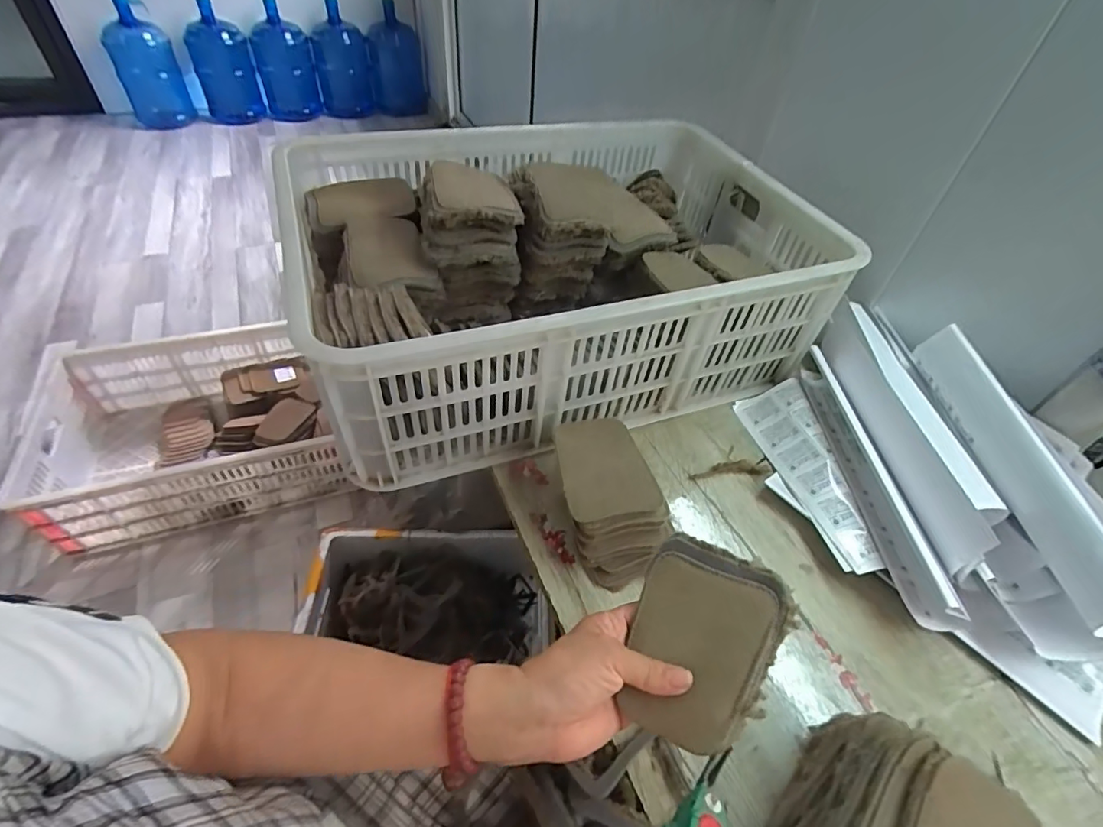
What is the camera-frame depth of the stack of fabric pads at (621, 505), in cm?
50.7
